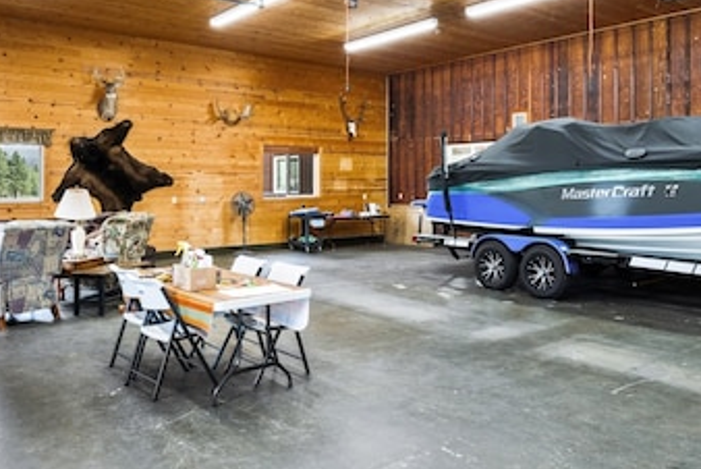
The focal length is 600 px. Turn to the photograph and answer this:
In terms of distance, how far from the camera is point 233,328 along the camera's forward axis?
14.7 feet

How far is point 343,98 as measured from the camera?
1333 centimetres

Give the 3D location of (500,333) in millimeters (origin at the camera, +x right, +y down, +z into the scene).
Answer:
(1431, 920, 5724)

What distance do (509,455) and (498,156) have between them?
17.6 ft

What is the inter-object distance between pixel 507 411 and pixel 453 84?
9841 millimetres

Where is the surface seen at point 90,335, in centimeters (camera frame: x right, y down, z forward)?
(-244, 93, 582)

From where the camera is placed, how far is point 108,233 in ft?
22.4

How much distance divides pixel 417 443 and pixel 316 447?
1.82 ft

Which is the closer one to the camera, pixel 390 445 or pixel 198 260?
pixel 390 445

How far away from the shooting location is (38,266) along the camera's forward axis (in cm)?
615

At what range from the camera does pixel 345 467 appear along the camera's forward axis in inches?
122

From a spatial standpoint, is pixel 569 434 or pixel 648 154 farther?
pixel 648 154

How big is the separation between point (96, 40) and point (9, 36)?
1.28 meters

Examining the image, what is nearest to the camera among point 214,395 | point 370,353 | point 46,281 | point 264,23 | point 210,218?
point 214,395

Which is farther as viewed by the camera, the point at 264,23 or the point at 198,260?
the point at 264,23

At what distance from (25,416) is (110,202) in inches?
151

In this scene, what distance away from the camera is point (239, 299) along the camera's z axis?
394cm

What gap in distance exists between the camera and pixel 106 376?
457cm

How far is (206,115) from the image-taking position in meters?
11.4

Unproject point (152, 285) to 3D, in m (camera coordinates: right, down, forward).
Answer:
(-1.32, 0.33, 4.11)

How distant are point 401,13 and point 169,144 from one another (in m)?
4.84

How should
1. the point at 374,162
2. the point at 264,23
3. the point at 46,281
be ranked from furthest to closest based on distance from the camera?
the point at 374,162 > the point at 264,23 > the point at 46,281

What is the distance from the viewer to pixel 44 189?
986cm
